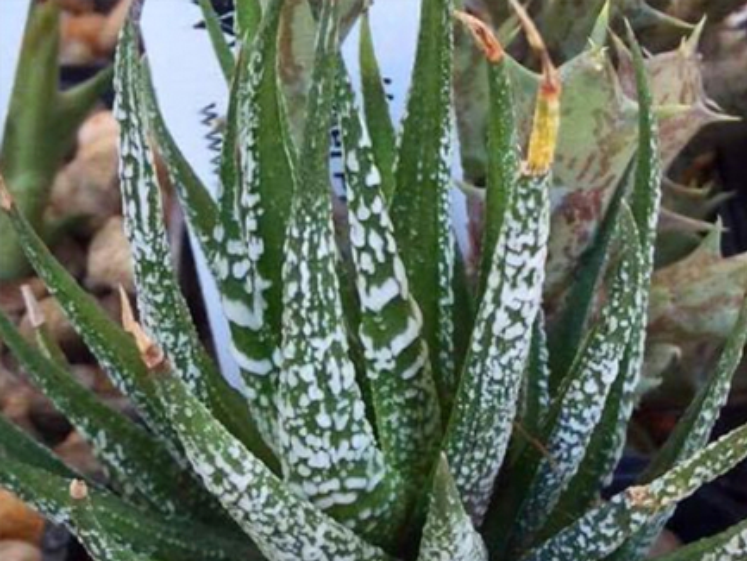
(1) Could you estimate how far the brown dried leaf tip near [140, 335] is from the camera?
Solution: ~27.3 cm.
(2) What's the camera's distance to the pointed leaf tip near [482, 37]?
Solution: ~27.6 cm.
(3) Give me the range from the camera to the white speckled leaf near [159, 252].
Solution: ~32.4 cm.
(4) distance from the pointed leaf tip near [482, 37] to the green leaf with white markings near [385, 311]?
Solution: ~4.5 cm.
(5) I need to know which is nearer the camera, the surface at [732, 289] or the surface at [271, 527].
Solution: The surface at [271, 527].
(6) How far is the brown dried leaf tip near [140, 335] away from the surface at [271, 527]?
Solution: ~3.8 cm.
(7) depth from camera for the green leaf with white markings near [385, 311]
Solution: ~30.7 cm.
